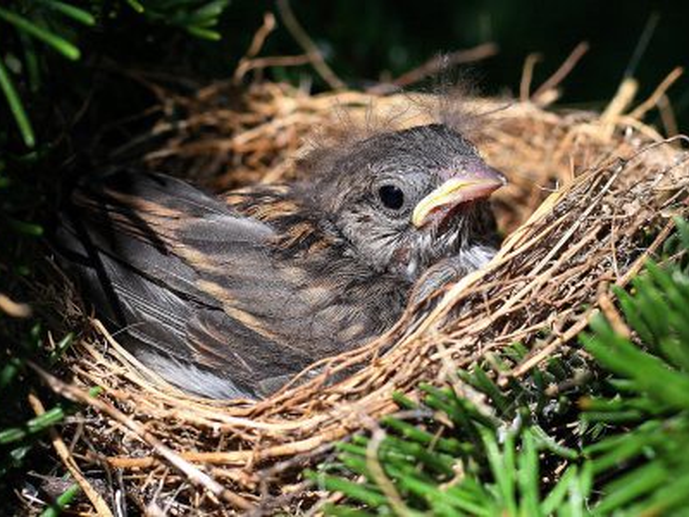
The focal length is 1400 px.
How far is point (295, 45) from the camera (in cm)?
30.2
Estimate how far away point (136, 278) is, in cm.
23.8
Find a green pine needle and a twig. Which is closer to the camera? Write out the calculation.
Green pine needle: at (4, 81), depth ≈ 16.6 cm
Twig: at (145, 438), depth ≈ 20.5 cm
Depths: 16.6 < 20.5
Answer: green pine needle
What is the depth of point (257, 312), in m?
0.244
